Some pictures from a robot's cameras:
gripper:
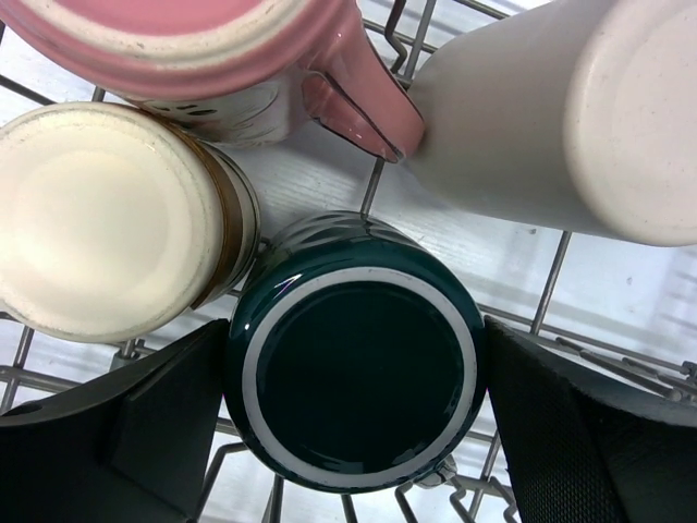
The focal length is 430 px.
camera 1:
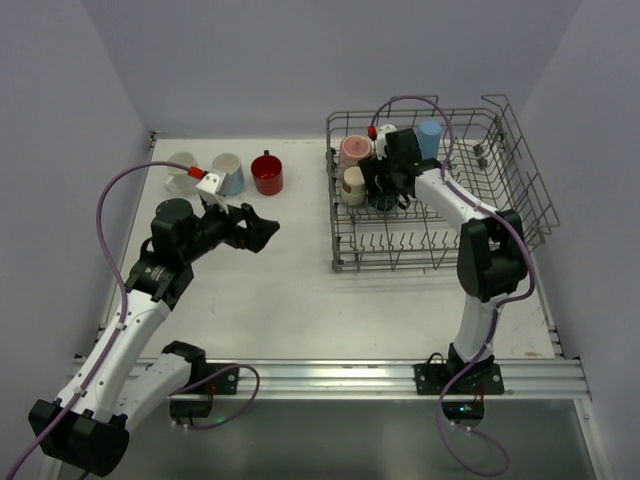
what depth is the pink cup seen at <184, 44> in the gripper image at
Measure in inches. 3.3 inches
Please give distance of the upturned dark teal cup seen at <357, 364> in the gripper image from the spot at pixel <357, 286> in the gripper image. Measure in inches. 0.9 inches
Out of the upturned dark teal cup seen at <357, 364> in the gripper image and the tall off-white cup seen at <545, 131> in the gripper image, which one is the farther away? the upturned dark teal cup
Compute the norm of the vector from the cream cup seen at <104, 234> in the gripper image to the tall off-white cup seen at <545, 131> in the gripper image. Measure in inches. 4.4 inches
